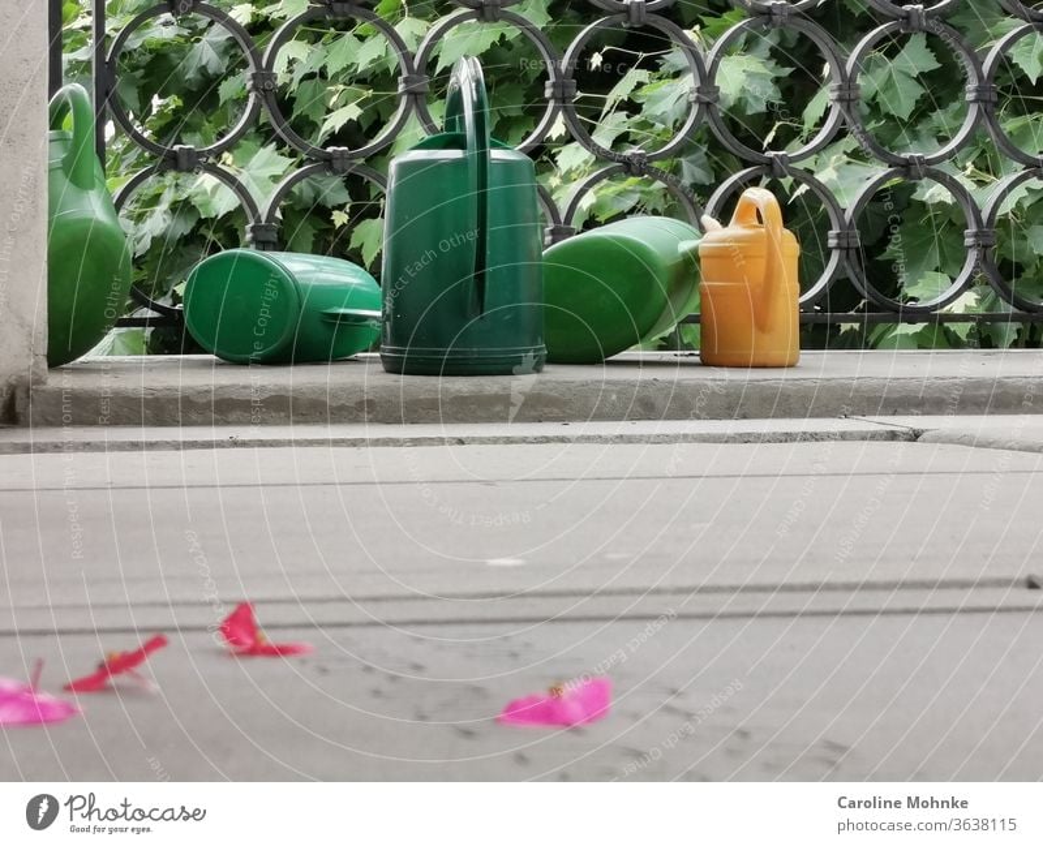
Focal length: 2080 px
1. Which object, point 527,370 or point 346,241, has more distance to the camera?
Point 346,241.
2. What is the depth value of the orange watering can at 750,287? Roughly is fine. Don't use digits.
Two hundred seventy-seven centimetres.
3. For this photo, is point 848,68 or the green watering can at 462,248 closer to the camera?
The green watering can at 462,248.
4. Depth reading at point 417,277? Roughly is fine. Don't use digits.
Two hundred sixty centimetres.
